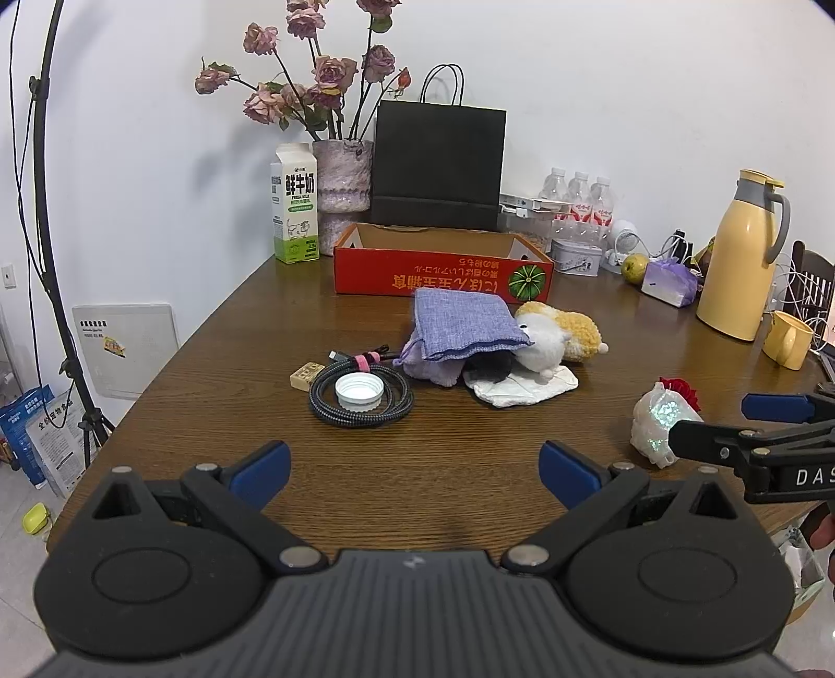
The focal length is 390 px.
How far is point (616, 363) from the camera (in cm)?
43.1
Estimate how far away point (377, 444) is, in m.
0.288
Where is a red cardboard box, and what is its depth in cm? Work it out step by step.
Location: (375, 259)
Edges: (334, 257), (552, 270)
Size in pixels = √((552 − 334)² + (270 − 257)²) = 218 px
True size ≈ 32.1 cm
Depth = focal length × true size / size in pixels = 390 × 32.1 / 218 = 57.4 cm
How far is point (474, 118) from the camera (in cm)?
65.8
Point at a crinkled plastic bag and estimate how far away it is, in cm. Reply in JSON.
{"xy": [659, 408], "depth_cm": 25.4}
